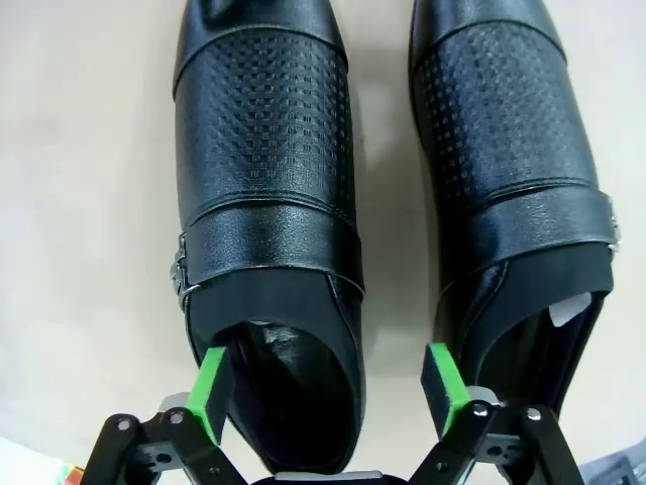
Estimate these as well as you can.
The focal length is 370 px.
Query: Which is the more distant of the surface at [248, 162] and the surface at [373, 80]?
A: the surface at [373, 80]
B: the surface at [248, 162]
Result: A
Query: So how far away from us is the surface at [598, 108] in this picture?
A: 7.1 centimetres
B: 16.8 centimetres
C: 25.8 centimetres
D: 10.9 centimetres
Result: B
Query: Is the surface at [341, 229] more than 30 centimetres from where the picture was taken?
A: Yes
B: No
Result: B
Query: In this image, which is closer: the surface at [506, 259] or the surface at [74, 450]?
A: the surface at [506, 259]
B: the surface at [74, 450]
Result: A
Query: What's the camera depth reading for the surface at [198, 316]?
A: 12.5 centimetres
B: 4.6 centimetres
C: 7.6 centimetres
D: 2.8 centimetres
Result: A
Query: distance from the surface at [506, 259] to the surface at [74, 450]?
A: 158.1 centimetres
B: 46.0 centimetres
C: 85.3 centimetres
D: 24.8 centimetres
Result: B
Query: Compute the norm of the vector from the surface at [248, 162] to the surface at [198, 316].
A: 12.7 centimetres
B: 5.8 centimetres
Result: B
